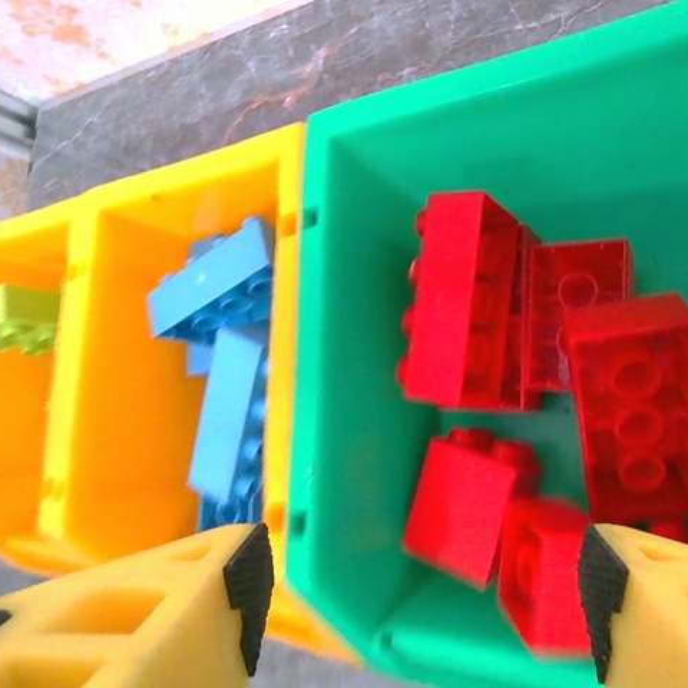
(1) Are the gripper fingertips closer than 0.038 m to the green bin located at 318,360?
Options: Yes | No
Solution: No
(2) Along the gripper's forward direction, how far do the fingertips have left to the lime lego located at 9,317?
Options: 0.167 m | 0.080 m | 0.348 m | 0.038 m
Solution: 0.167 m
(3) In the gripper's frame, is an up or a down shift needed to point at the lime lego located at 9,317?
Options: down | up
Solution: down
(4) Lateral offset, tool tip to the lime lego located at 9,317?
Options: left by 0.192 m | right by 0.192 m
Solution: left by 0.192 m
